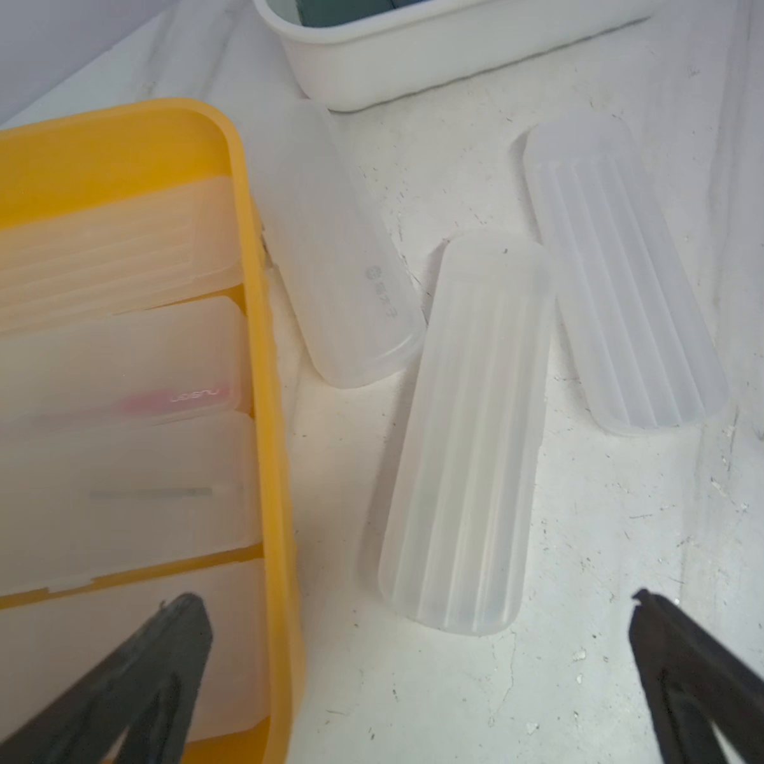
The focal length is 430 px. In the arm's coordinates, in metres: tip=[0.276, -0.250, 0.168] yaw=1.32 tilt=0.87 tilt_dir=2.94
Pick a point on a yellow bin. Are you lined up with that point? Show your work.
Yellow bin: at (6, 179)
Spot straight below the gripper: (445, 588)
Gap right in the picture ≈ -0.273 m
Gap up in the picture ≈ 0.226 m
Picture right, in the arm's axes = (cos(yaw), sin(yaw)) = (cos(1.32), sin(1.32)) = (0.248, 0.969)
Picture up, in the arm's axes = (-sin(yaw), cos(yaw)) = (-0.969, 0.248)
Move = gap right × picture right + gap up × picture up = -0.273 × (0.248, 0.969) + 0.226 × (-0.969, 0.248) = (-0.287, -0.208) m
Target = tip + move = (0.276, -0.250) + (-0.287, -0.208) = (-0.011, -0.458) m
Length of the move = √((-0.287)² + (-0.208)²) = 0.354 m
Lined up (within 0.02 m)? 0.354 ≥ 0.02, so no
